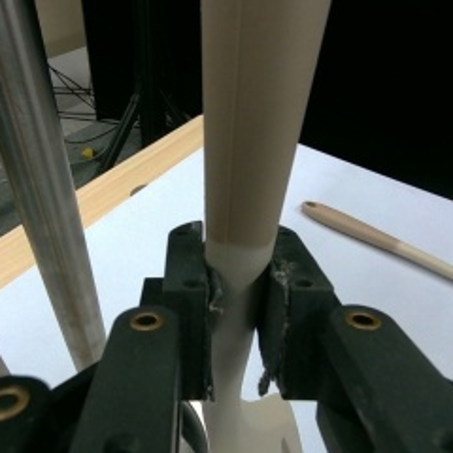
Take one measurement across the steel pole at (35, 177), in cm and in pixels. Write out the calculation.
Physical size ≈ 1.8 cm
Endpoints: (10, 186), (69, 167)
Apparent size = √((69 − 10)² + (186 − 167)²) = 62 px
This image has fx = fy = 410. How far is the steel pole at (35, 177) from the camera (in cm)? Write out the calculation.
Distance from the camera = focal length × physical size ÷ apparent size = 410 × 1.8 ÷ 62 = 11.9 cm
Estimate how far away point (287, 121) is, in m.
0.063
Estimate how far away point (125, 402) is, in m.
0.053
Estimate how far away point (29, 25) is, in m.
0.092
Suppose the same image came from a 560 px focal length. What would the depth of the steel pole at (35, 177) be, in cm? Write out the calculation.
Distance from the camera = focal length × physical size ÷ apparent size = 560 × 1.8 ÷ 62 = 16.3 cm
